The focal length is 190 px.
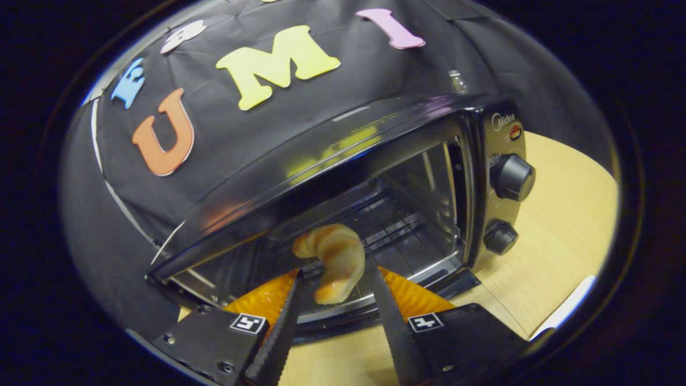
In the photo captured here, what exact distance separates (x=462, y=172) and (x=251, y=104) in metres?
0.587

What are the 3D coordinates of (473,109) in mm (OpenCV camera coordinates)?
(69, -50, 72)

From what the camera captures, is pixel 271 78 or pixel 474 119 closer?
pixel 474 119

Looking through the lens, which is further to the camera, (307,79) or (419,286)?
(307,79)

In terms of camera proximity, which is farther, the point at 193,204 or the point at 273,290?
the point at 193,204

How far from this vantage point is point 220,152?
48.5 centimetres

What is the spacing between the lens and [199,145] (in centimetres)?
45.0

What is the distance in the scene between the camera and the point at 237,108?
0.459 m

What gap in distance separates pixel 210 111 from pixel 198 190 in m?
0.291

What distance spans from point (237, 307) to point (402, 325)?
3.40 inches

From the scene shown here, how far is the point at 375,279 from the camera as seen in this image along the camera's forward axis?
0.123 m

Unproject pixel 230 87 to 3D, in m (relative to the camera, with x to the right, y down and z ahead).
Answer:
(-0.351, -0.386, 0.424)

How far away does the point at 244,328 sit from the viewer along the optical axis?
0.162 feet

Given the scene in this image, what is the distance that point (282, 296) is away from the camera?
0.313ft

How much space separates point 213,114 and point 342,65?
443 mm

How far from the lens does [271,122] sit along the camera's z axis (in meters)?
0.500

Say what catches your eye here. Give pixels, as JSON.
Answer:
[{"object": "open oven", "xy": [370, 177]}, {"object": "croissant", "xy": [333, 259]}]

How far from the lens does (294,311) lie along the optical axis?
8.8 centimetres
